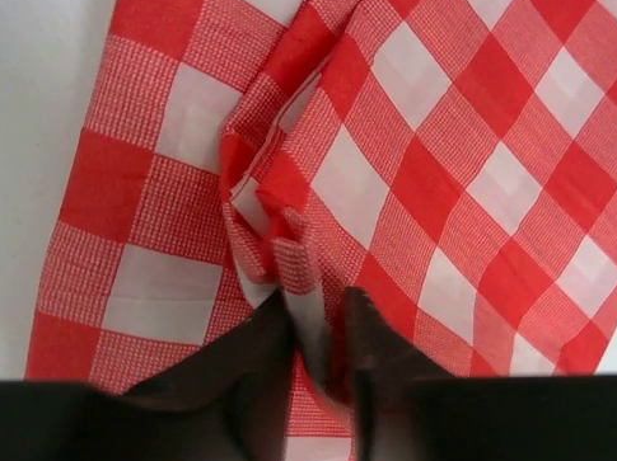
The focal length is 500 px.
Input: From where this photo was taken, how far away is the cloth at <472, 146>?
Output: 7.8 inches
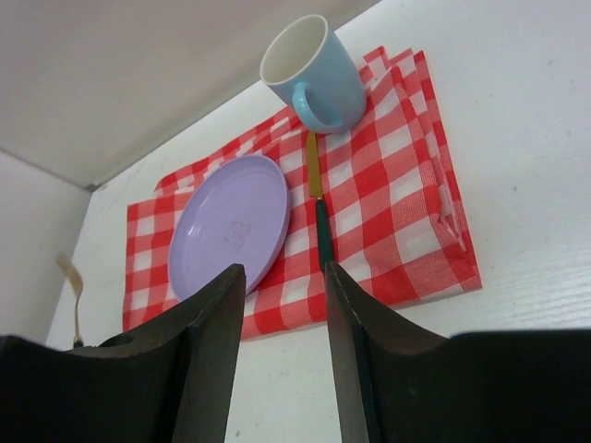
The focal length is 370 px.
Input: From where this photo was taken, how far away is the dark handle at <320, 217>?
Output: 14.2 inches
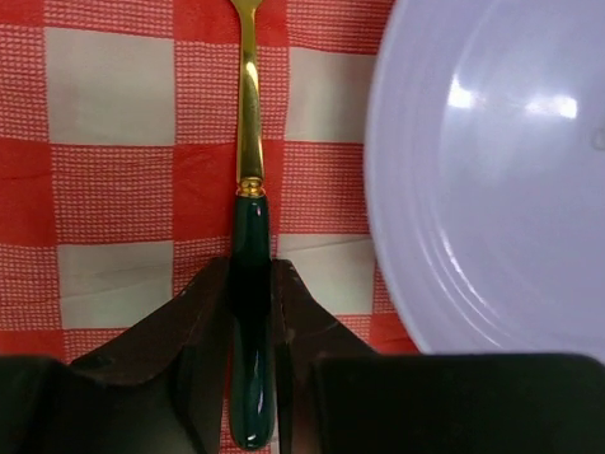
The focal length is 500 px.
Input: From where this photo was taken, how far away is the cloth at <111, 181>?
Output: 5.2 inches
